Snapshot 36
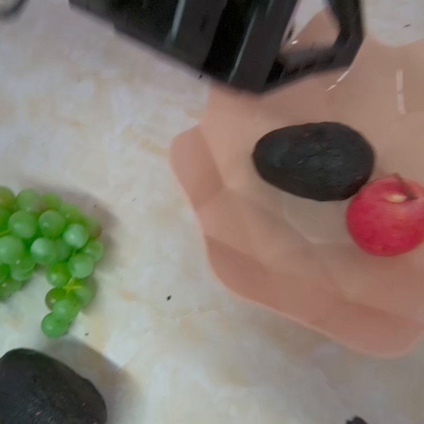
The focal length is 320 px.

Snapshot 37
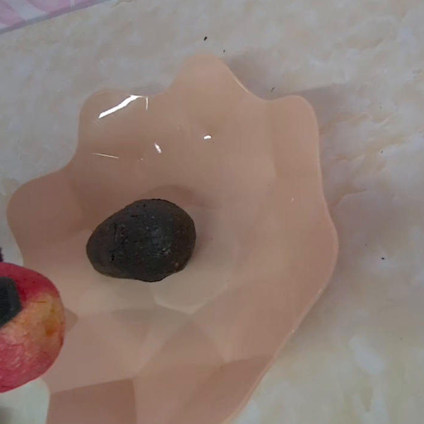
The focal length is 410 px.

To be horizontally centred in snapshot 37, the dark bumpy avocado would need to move right.
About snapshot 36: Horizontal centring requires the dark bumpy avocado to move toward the left.
